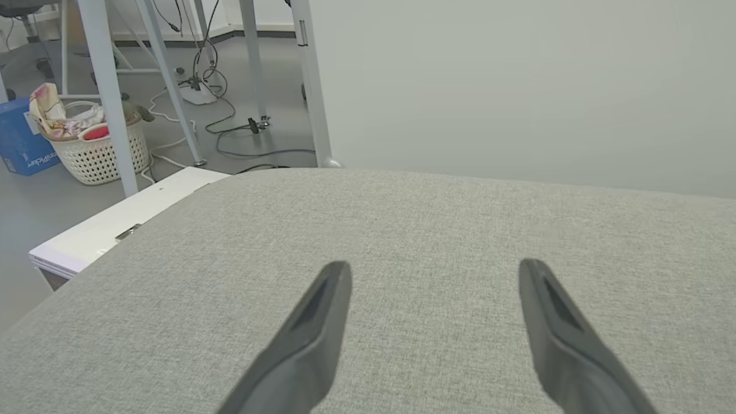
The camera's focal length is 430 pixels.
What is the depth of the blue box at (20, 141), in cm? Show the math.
Real span ≈ 19.9 cm
Endpoints: (2, 104), (35, 171)
Span in pixels = √((35 - 2)² + (171 - 104)²) = 75 px
Distance from the camera = focal length × real span / span in pixels = 430 × 19.9 / 75 = 114.1 cm
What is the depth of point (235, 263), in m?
0.294
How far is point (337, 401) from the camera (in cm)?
20.1
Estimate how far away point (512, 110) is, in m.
0.579
